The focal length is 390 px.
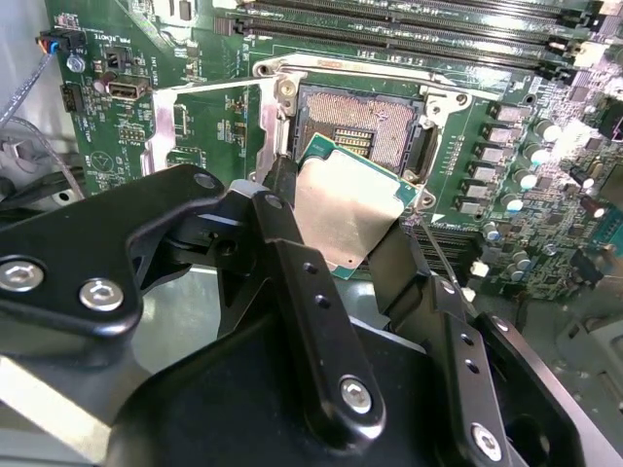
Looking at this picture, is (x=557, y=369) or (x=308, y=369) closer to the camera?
(x=308, y=369)

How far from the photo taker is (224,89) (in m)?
0.18

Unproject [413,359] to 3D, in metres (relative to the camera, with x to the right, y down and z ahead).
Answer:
(0.023, 0.029, 0.086)

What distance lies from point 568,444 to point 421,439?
40 millimetres

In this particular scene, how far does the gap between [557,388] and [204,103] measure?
17.8cm

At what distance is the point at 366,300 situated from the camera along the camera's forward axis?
24.1cm

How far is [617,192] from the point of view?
0.640ft

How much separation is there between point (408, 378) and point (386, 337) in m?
0.01

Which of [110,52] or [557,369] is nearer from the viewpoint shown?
[110,52]

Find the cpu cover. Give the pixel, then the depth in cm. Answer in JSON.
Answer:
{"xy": [163, 137], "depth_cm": 14.3}

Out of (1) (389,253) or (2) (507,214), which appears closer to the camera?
(1) (389,253)

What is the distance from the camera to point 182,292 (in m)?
0.22

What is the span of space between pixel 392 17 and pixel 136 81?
117mm

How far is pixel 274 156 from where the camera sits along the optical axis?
0.20 meters

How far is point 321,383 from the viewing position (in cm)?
6.0

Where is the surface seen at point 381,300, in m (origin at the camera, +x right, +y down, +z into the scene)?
(0.025, 0.025, 0.138)

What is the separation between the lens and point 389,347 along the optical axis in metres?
0.09

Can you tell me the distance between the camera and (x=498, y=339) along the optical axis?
107 millimetres
